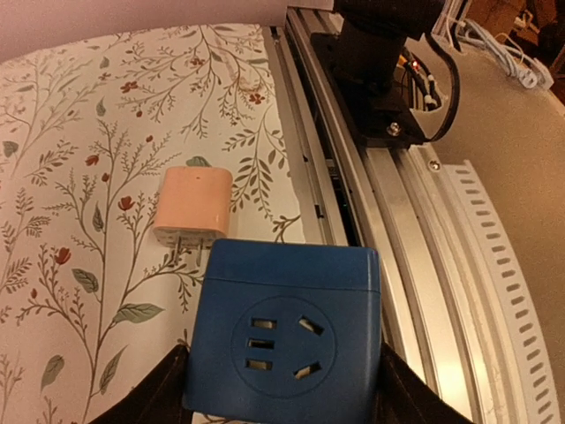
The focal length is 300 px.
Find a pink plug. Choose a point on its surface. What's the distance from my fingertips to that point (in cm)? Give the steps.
Where the fingertips would meet: at (281, 363), depth ≈ 9.3 cm
Pink plug: at (192, 208), depth ≈ 15.8 cm
Forward = object depth - fingertip depth = 15.8 - 9.3 = 6.5 cm
Right of the fingertips ≈ -4.7 cm
Down from the fingertips ≈ -5.2 cm
Distance = √(forward² + right² + down²) = √(6.5² + (-4.7)² + (-5.2)²) = 9.6 cm
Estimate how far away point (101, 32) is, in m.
0.365
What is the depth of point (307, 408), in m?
0.072
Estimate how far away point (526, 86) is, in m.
0.379
